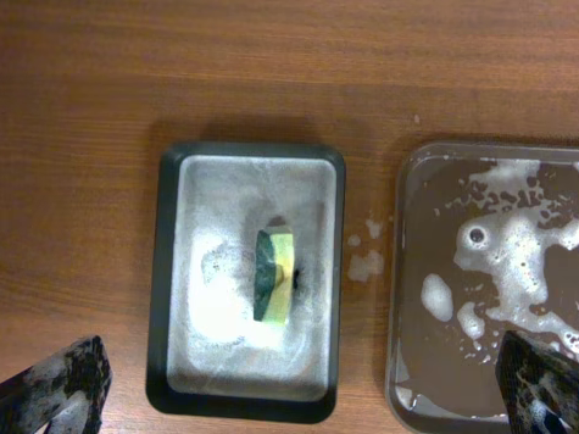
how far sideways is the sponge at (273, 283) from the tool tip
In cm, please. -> Left by 3.0 centimetres
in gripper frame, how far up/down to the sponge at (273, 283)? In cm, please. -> Down by 15.3 centimetres
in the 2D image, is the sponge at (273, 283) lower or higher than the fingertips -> Higher
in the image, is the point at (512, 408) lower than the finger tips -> Yes
